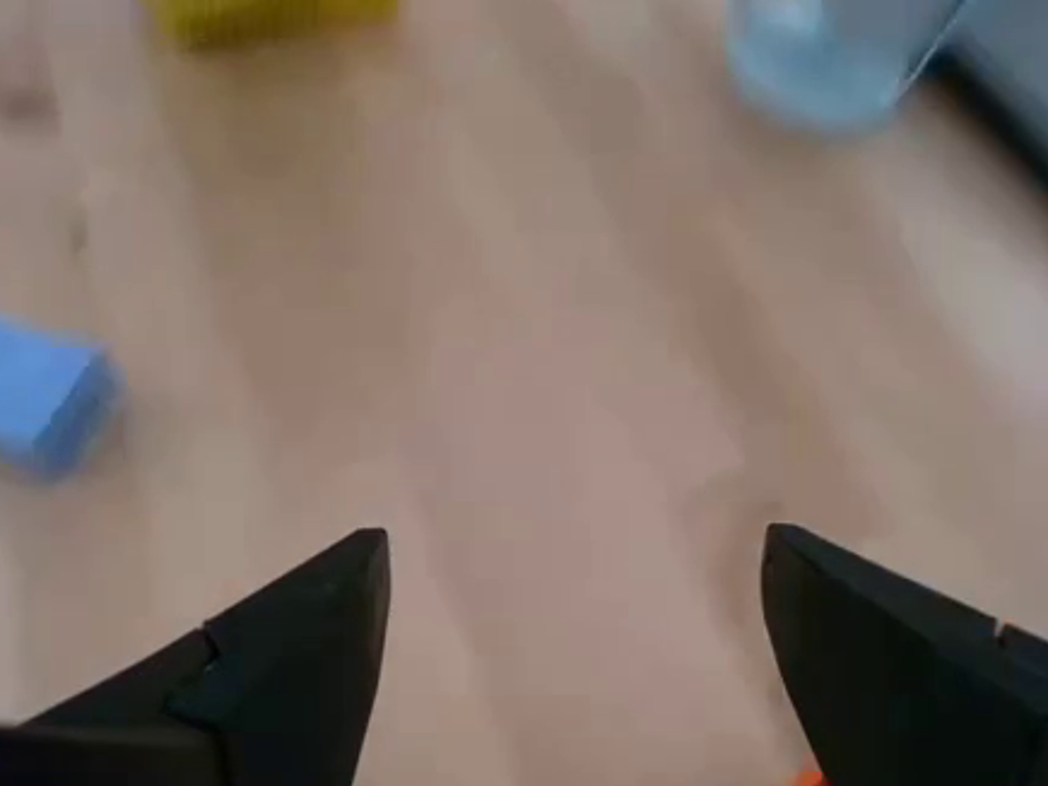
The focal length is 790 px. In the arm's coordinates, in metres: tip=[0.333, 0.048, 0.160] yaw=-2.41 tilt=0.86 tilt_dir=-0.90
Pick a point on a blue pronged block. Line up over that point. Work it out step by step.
Blue pronged block: at (8, 389)
Spot straight below the gripper: (504, 739)
Offset right in the picture ≈ -0.177 m
Offset up in the picture ≈ 0.108 m
Picture right, in the arm's axes = (cos(yaw), sin(yaw)) = (cos(-2.41), sin(-2.41)) = (-0.744, -0.668)
Picture up, in the arm's axes = (-sin(yaw), cos(yaw)) = (0.668, -0.744)
Move = offset right × picture right + offset up × picture up = -0.177 × (-0.744, -0.668) + 0.108 × (0.668, -0.744) = (0.204, 0.038) m
New position = tip + move = (0.333, 0.048) + (0.204, 0.038) = (0.537, 0.086) m
Length of the move = √(0.204² + 0.038²) = 0.208 m
Lined up before the move (within 0.02 m)? 0.208 ≥ 0.02, so no
